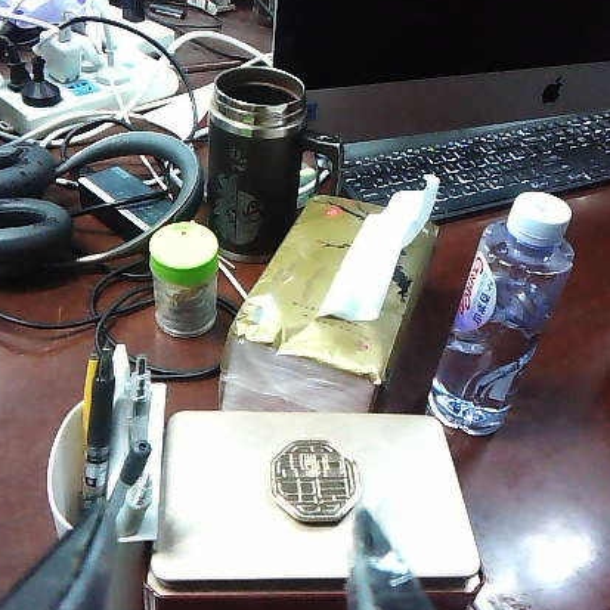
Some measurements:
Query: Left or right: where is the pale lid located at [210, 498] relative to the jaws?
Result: left
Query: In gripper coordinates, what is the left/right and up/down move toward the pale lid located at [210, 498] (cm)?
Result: 3.3 to the left, then 18.5 down
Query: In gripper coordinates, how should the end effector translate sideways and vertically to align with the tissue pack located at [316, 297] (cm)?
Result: 1.9 to the right, then 16.8 down
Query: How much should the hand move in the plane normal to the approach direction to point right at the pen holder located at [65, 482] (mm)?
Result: 101 to the left, then 174 down
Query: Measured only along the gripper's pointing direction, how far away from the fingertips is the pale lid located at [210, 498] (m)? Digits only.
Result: 0.152
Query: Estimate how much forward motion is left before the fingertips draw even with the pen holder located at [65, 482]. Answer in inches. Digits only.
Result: 6.0
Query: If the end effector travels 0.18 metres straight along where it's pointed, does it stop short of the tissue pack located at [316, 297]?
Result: yes
